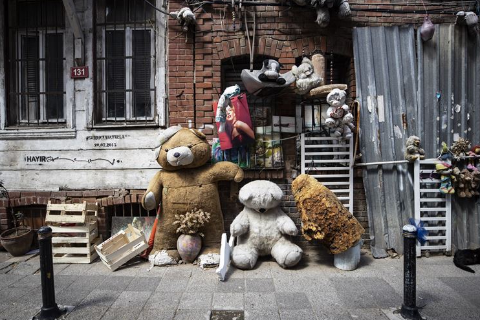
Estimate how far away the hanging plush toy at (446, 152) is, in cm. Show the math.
Edges: (445, 142), (441, 160)
Actual span ≈ 29.2 cm
Span in the image = √((445 - 441)² + (160 - 142)²) = 18 px
Focal length ≈ 270 px
Distance from the camera = focal length · actual span / span in the image = 270 · 29.2 / 18 = 438.0 cm
